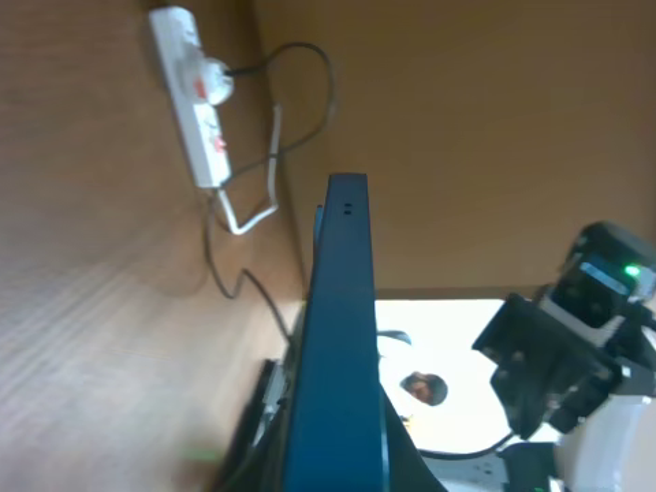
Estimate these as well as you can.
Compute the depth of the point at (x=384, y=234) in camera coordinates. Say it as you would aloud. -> Thirty-nine inches
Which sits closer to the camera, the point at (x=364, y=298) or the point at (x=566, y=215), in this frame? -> The point at (x=364, y=298)
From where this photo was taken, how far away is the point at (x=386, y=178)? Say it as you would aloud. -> Thirty-seven inches
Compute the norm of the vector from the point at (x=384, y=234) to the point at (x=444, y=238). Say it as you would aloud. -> Five inches
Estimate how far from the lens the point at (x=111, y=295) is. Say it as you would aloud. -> Sixteen inches
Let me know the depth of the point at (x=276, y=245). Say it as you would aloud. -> Thirty-four inches
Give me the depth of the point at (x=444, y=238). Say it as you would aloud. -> Thirty-eight inches
